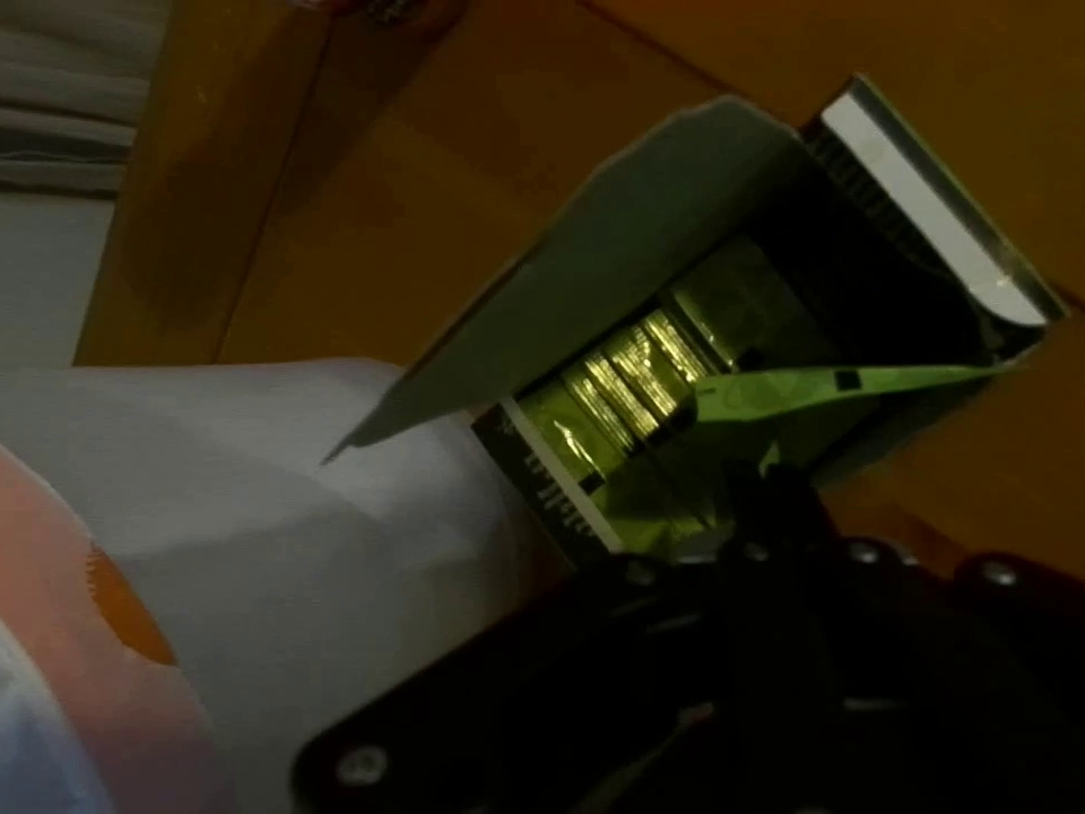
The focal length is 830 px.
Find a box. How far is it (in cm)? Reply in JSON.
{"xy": [769, 297], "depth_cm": 24.3}
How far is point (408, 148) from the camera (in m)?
0.316
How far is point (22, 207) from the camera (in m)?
0.775
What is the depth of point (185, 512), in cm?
20.6
